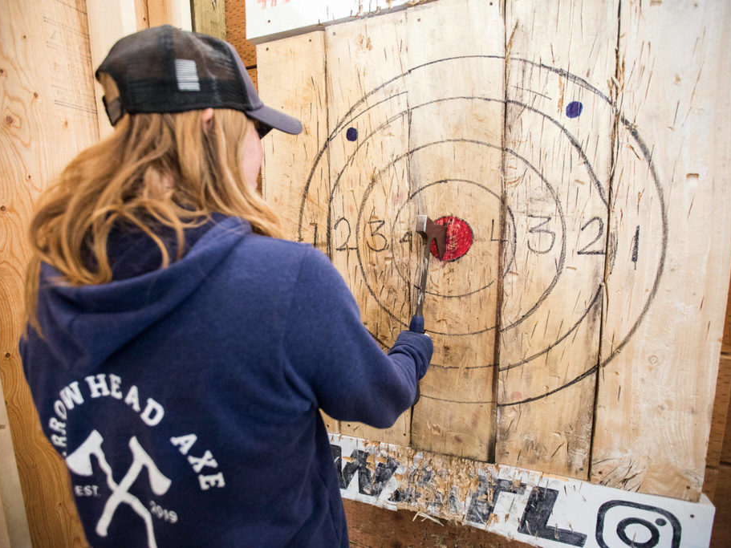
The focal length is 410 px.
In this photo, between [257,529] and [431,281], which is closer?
[257,529]

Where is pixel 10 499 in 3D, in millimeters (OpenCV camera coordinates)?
(-1006, 639, 1120)

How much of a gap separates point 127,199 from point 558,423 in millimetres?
1001

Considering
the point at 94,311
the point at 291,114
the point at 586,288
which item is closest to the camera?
the point at 94,311

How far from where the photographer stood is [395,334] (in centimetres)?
110

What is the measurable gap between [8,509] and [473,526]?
1.29m

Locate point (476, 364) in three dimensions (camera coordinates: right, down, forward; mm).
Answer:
(276, 228, 1040)

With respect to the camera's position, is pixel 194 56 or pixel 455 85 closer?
pixel 194 56

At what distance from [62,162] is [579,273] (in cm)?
138

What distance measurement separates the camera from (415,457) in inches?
44.4

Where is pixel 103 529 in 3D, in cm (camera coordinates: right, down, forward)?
(-39, 38, 59)

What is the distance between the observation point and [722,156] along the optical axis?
0.82 metres

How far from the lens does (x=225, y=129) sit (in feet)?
1.97

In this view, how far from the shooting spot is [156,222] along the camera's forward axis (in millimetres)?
511

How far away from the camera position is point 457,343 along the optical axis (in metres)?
1.05

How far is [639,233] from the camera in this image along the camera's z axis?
2.89 ft

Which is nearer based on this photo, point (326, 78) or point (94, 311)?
point (94, 311)

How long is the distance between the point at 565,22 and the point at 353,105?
50 centimetres

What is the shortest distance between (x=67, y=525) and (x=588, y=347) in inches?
61.5

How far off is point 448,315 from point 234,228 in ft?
2.17

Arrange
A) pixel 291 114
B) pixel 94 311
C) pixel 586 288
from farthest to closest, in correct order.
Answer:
pixel 291 114 → pixel 586 288 → pixel 94 311

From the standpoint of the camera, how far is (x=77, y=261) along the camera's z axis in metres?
0.51

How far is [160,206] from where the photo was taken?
50 centimetres
